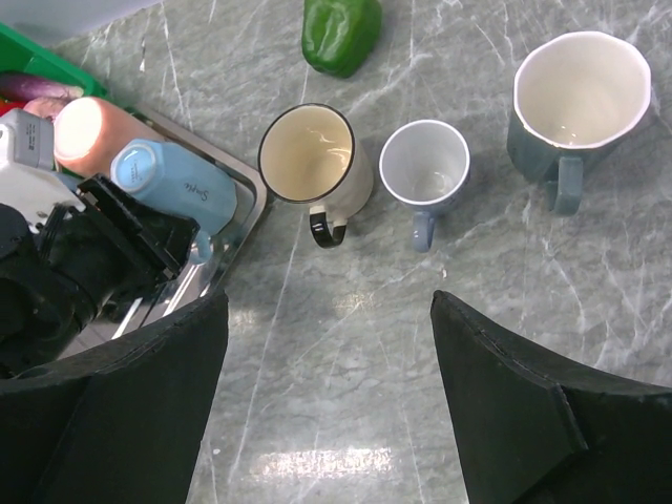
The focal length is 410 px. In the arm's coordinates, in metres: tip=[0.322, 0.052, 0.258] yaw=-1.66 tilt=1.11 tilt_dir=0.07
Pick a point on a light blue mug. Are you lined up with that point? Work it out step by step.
Light blue mug: pixel (162, 173)
Where the gripper would land if lowered straight down: (425, 322)
Gap right in the image ~ -0.208 m
Gap up in the image ~ 0.127 m
Image right, in the arm's axes = (cos(yaw), sin(yaw)) = (cos(-1.66), sin(-1.66)) = (-0.089, -0.996)
Image up, in the arm's axes = (-sin(yaw), cos(yaw)) = (0.996, -0.089)
Move = gap right * image right + gap up * image up = -0.208 * (-0.089, -0.996) + 0.127 * (0.996, -0.089) = (0.145, 0.196) m
Target = tip + move = (0.322, 0.052) + (0.145, 0.196) = (0.467, 0.248) m
Distance to move = sqrt(0.145**2 + 0.196**2) = 0.244 m
Lined up (within 0.02 m)? 0.244 >= 0.02, so no
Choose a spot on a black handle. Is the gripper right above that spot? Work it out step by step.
Black handle: pixel (328, 240)
Where the gripper would land if lowered straight down: (425, 322)
Gap right in the image ~ -0.069 m
Gap up in the image ~ 0.066 m
Image right, in the arm's axes = (cos(yaw), sin(yaw)) = (cos(-1.66), sin(-1.66)) = (-0.089, -0.996)
Image up, in the arm's axes = (-sin(yaw), cos(yaw)) = (0.996, -0.089)
Move = gap right * image right + gap up * image up = -0.069 * (-0.089, -0.996) + 0.066 * (0.996, -0.089) = (0.072, 0.063) m
Target = tip + move = (0.322, 0.052) + (0.072, 0.063) = (0.394, 0.115) m
Distance to move = sqrt(0.072**2 + 0.063**2) = 0.096 m
Lined up (within 0.02 m)? 0.096 >= 0.02, so no
